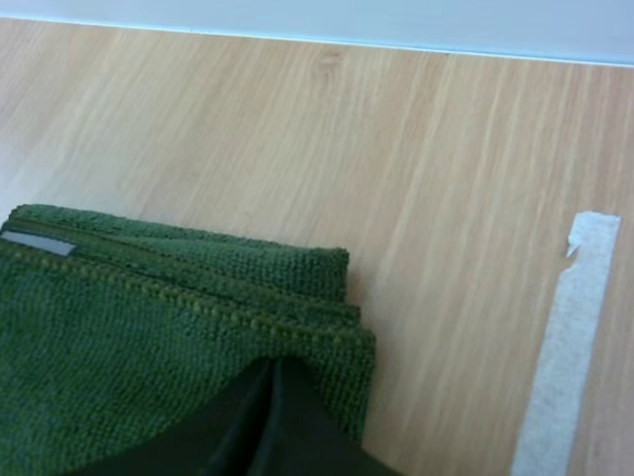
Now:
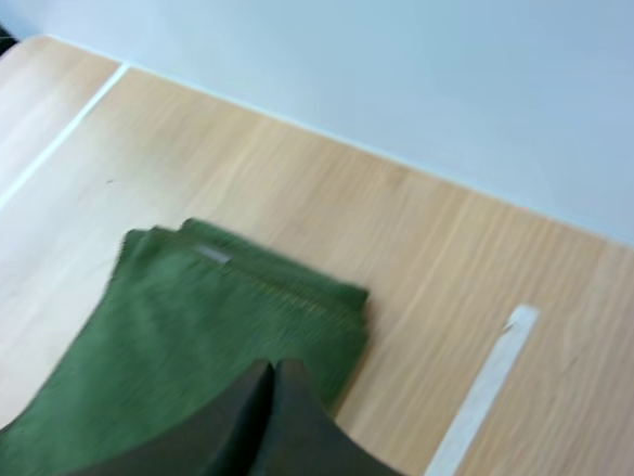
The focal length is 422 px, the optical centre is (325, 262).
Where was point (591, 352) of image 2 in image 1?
out of view
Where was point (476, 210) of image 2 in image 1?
[464, 80]
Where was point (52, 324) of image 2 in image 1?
out of view
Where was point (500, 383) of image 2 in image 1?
[586, 357]
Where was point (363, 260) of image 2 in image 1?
[295, 197]
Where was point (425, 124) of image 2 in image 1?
out of view
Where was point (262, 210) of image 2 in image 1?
[126, 158]
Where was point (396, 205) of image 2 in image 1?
[333, 102]
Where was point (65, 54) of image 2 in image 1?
out of view
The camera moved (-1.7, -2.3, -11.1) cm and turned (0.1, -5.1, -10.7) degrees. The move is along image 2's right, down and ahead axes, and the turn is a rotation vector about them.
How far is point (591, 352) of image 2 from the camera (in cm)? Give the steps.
Match in image 1: out of view, so can't triangulate
Depth by eye: about 21.1 cm
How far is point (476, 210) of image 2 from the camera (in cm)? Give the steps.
Match in image 1: (464, 80)
Lens distortion: small
Without the rotation = (464, 80) rotated by (-0.1, 5.1, 10.7) degrees = (540, 108)
Shift in y = 108 - 210 = -102 px
Pixels from centre = 108 - 262 = -154 px
Depth = (focal length * move down - pixels from centre * move ahead) / shift = (422 * (-2.3) - (-154) * (-11.1)) / (-102) = (-970.6 - 1709.4) / (-102) = -2680 / (-102) = 26.3 cm
